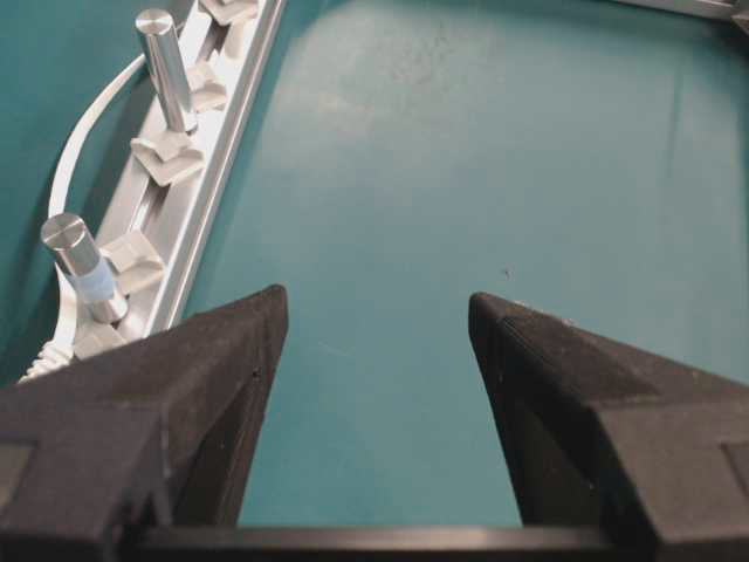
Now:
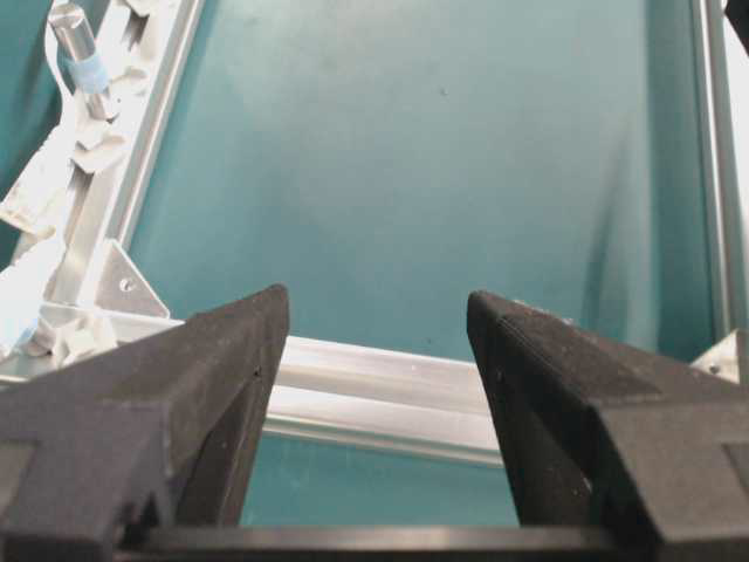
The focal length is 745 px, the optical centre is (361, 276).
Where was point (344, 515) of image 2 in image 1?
out of view
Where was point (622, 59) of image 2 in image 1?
[718, 235]
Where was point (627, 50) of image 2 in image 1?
[724, 225]
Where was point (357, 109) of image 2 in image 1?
[407, 292]
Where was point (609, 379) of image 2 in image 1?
on the gripper
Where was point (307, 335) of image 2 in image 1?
out of view
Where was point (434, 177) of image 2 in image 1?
hidden
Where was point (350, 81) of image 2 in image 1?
[400, 256]
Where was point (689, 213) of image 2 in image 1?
out of view
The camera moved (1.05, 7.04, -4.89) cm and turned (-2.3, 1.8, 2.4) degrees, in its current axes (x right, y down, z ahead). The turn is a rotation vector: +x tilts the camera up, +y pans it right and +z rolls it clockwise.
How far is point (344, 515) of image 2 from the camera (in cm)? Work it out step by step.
In image 1: out of view, so can't triangulate
Depth ≈ 26.5 cm
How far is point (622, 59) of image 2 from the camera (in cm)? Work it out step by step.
In image 1: (718, 235)
Lens distortion: small
Without the rotation = (718, 235) rotated by (2.3, -1.8, -2.4) degrees = (688, 191)
Shift in y = 191 - 59 = 132 px
Pixels from centre = 191 - 276 = -85 px
Depth = (focal length × move down - pixels from centre × move ahead) / shift = (745 × 7.04 - (-85) × (-4.89)) / 132 = (5244.8 - 415.65) / 132 = 4829.15 / 132 = 36.6 cm
